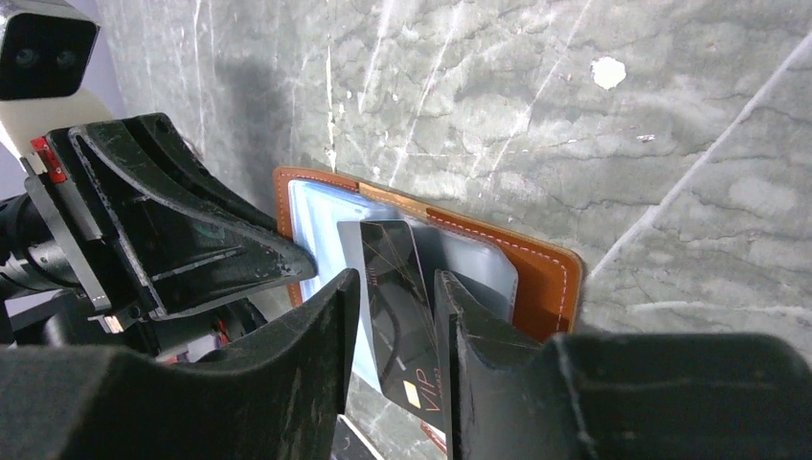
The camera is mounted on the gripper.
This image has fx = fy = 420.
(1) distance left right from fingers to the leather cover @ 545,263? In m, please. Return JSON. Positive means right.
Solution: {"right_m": 0.044}
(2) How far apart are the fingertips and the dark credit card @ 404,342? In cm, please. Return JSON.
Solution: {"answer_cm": 3.5}
